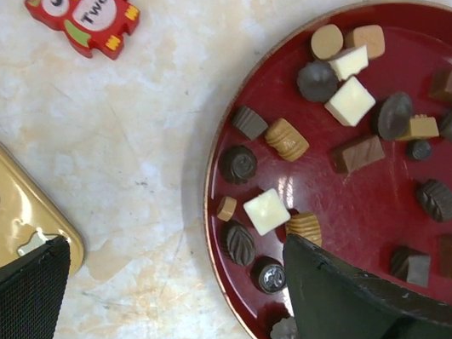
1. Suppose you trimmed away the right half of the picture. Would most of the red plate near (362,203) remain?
no
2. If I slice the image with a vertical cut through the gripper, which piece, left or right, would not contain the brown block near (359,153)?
left
